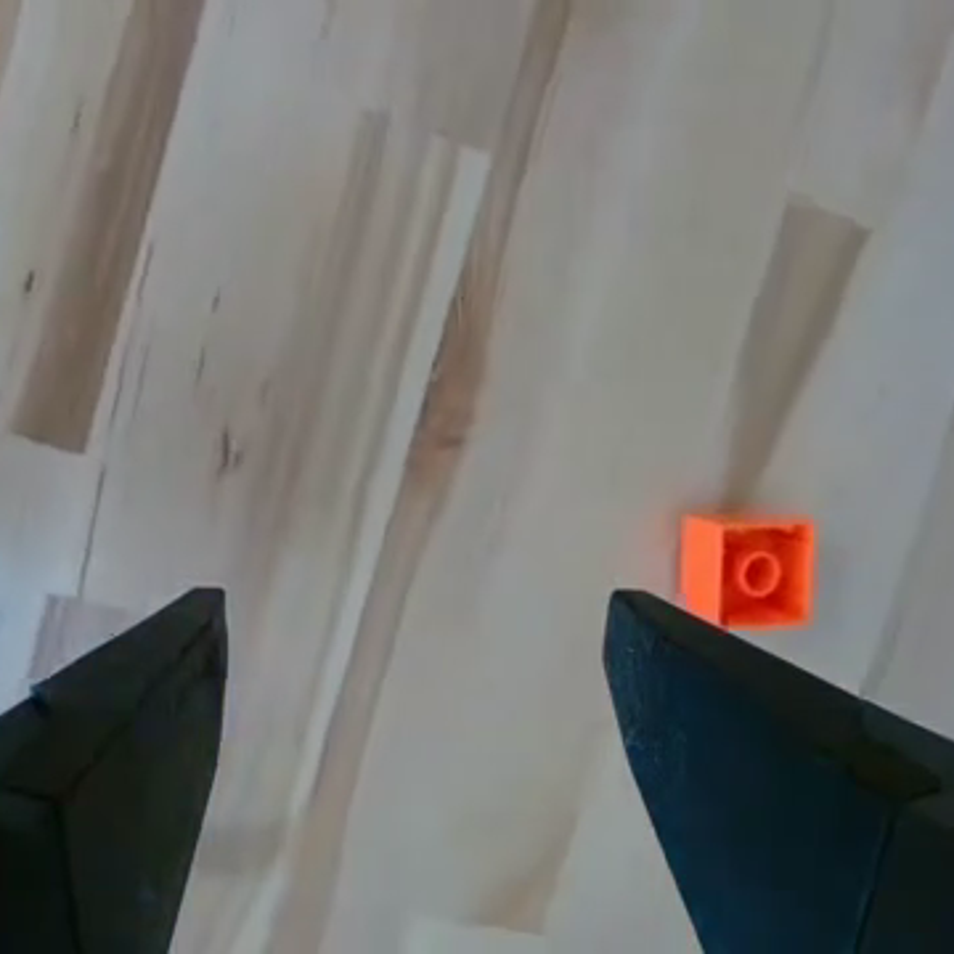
Q: From the tips of the fingers, how far is it to the red-orange block @ (751, 555), in metres? Leave out the unit.
A: 0.18
